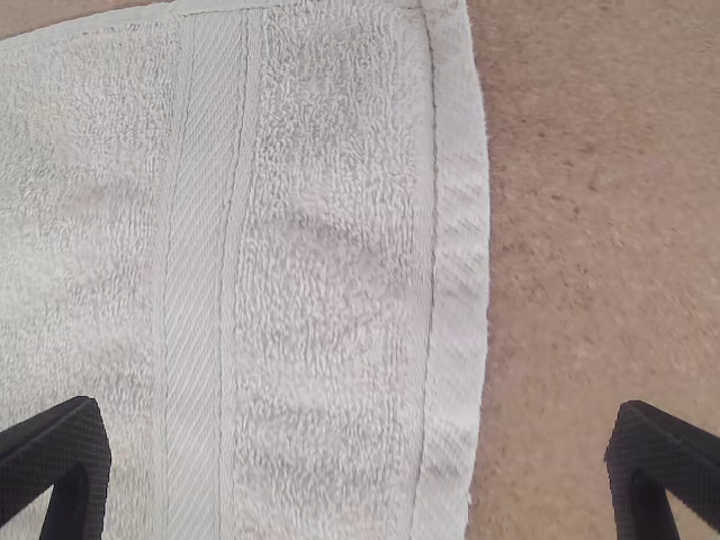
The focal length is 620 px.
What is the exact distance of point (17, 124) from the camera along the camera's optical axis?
18.4 centimetres

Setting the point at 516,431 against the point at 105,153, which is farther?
the point at 105,153

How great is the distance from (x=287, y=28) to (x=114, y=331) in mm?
104

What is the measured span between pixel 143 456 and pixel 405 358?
8.2 centimetres

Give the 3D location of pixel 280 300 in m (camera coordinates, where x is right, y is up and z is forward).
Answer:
(-0.023, -0.004, 0.164)

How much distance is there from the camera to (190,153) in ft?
0.56

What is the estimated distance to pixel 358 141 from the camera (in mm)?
165

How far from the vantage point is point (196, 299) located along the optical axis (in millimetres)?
166

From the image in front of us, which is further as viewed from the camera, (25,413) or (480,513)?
(25,413)

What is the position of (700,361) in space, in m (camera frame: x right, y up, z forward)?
(0.092, -0.021, 0.147)

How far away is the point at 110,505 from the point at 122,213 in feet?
0.30

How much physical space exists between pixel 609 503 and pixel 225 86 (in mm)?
163

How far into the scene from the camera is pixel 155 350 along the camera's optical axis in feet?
0.55

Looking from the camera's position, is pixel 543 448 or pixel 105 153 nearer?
pixel 543 448

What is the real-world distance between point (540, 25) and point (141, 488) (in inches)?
7.13

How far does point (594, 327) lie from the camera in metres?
0.15

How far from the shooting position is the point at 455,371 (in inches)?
6.06

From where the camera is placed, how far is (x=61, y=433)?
81mm

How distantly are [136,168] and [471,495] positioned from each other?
0.443ft

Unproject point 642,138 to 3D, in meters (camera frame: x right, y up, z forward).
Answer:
(0.077, 0.041, 0.154)

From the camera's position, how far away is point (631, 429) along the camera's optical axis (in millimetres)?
91
